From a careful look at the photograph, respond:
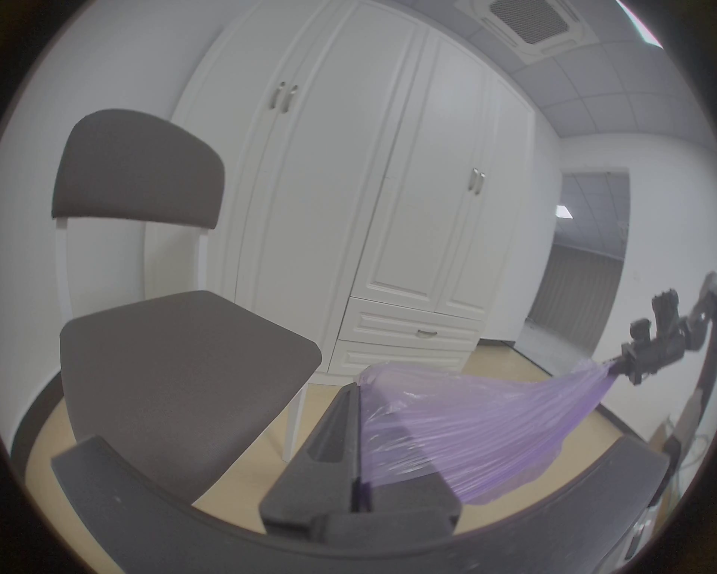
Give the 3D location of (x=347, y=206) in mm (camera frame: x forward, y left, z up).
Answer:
(607, 37, 267)

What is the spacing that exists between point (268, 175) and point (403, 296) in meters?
0.644

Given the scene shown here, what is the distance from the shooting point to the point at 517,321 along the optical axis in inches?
76.48

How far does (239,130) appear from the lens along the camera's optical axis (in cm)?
44.3

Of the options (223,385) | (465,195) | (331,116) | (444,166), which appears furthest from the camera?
(465,195)

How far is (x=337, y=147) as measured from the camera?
0.538 m

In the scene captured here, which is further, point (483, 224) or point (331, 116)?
point (483, 224)

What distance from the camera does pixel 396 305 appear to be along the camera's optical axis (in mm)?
763

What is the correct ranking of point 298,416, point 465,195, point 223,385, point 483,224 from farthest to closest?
point 483,224, point 465,195, point 298,416, point 223,385

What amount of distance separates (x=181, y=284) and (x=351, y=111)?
2.742 ft

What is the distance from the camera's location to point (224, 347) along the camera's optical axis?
0.853 ft

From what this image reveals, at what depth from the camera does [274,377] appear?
244 millimetres

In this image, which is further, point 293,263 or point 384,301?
point 384,301

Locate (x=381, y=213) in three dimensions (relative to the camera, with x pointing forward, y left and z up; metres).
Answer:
(0.641, -0.080, 0.257)

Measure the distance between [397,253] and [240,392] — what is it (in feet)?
2.085

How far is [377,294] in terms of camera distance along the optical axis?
0.730 m

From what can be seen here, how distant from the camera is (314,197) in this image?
57.3 centimetres

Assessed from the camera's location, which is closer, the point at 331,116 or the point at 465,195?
the point at 331,116

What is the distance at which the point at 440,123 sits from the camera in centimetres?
57.9

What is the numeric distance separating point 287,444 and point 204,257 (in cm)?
54.0

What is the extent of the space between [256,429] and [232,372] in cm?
9.0

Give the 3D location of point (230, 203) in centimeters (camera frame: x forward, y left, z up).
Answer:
(51.2, 40.4, 26.5)

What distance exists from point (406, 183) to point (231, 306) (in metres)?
0.661
